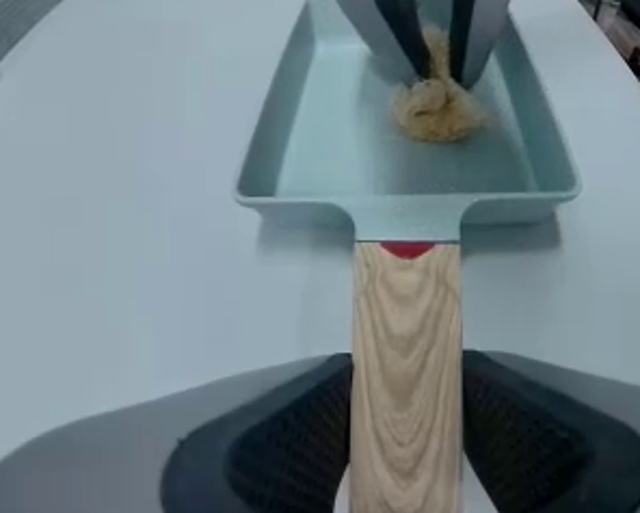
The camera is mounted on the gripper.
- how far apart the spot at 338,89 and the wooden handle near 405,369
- Somewhere around 18.4 centimeters.
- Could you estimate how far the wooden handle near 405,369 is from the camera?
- The depth is 10.2 centimeters.
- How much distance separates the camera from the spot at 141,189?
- The spot at 141,189 sits about 20.9 centimeters away.
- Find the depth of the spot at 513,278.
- Around 13.3 centimeters.
